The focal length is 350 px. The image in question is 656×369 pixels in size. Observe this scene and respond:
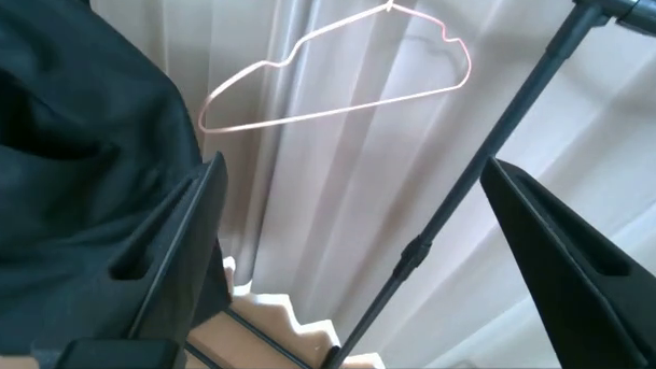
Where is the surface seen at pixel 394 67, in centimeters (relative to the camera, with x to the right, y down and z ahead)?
(11.1, -19.4, 57.2)

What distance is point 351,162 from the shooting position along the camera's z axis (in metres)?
0.73

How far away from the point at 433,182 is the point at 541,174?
0.18m

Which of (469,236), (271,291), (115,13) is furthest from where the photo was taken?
(271,291)

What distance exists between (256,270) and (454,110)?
2.697 feet

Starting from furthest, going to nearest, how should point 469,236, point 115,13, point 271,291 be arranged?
point 271,291 > point 115,13 > point 469,236

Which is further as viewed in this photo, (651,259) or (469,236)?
(469,236)

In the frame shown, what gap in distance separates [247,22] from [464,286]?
75.0cm

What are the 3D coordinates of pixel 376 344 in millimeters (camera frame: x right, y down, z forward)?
(161, 529, 1132)

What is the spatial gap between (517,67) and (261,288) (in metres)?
1.04

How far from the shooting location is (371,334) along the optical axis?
3.500 ft

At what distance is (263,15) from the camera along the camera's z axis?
0.67 metres

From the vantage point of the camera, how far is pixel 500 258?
27.13 inches

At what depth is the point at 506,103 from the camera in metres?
0.51

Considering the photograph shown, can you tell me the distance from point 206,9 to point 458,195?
0.66 meters

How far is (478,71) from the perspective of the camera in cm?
51.9

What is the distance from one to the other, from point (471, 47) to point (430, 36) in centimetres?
6.3

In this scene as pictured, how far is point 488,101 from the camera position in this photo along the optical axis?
20.89 inches

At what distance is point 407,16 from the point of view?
52.8 centimetres

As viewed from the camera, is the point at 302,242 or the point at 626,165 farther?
the point at 302,242

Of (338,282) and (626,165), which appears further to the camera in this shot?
(338,282)

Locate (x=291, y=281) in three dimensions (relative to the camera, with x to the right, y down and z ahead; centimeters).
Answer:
(-12.4, 33.3, 118.7)

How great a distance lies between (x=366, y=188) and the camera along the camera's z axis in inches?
30.14
